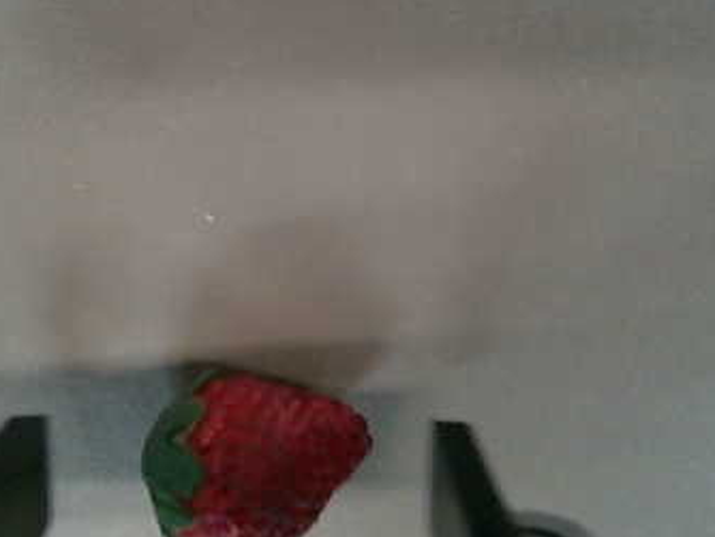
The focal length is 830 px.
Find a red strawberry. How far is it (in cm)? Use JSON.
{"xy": [249, 456], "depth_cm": 13.0}
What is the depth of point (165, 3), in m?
0.128
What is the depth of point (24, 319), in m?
0.147
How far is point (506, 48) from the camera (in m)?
0.132
